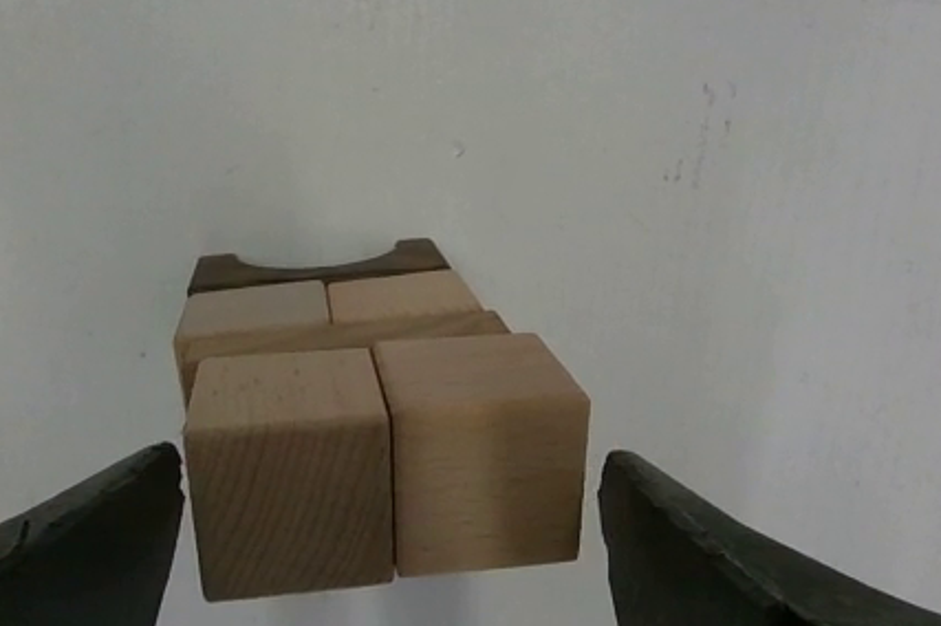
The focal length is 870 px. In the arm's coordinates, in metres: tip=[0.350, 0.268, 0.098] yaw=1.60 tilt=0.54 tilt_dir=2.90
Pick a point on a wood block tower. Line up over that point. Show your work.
Wood block tower: at (386, 448)
Going straight down, the gripper lands at: (388, 468)
Error right in the picture ≈ -0.003 m
Error up in the picture ≈ 0.013 m
Picture right, in the arm's axes = (cos(yaw), sin(yaw)) = (cos(1.60), sin(1.60)) = (-0.029, 1.000)
Picture up, in the arm's axes = (-sin(yaw), cos(yaw)) = (-1.000, -0.029)
Move = error right × picture right + error up × picture up = -0.003 × (-0.029, 1.000) + 0.013 × (-1.000, -0.029) = (-0.013, -0.003) m
New position = tip + move = (0.350, 0.268) + (-0.013, -0.003) = (0.337, 0.265) m
Length of the move = √((-0.013)² + (-0.003)²) = 0.013 m
Lined up already (within 0.02 m)? 0.013 < 0.02, so yes
